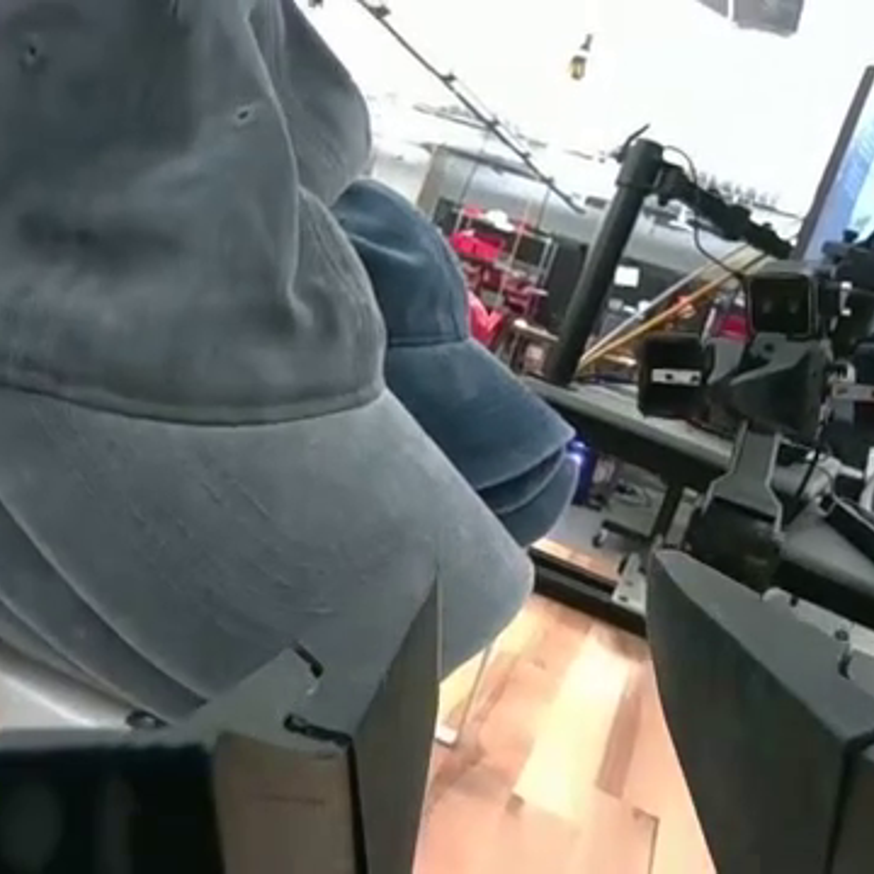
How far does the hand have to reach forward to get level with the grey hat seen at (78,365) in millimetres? 84 mm
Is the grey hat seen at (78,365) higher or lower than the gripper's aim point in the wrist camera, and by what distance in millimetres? Up 9 mm
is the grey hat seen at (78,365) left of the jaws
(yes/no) Yes
